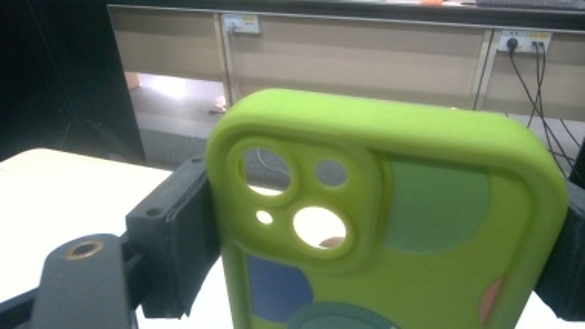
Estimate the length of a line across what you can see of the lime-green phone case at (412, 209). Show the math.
Physical size ~ 7.7 cm
Edge pixels: (215, 209), (565, 209)
Size in pixels = 565 - 215 = 350 px
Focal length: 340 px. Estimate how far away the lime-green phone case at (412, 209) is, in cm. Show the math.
Depth = focal length * physical size / size in pixels = 340 * 7.7 / 350 = 7.5 cm
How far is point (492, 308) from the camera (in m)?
0.08
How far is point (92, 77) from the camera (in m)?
1.26
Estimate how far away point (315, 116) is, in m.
0.07
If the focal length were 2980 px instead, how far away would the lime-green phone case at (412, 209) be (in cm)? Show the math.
Depth = focal length * physical size / size in pixels = 2980 * 7.7 / 350 = 65.6 cm
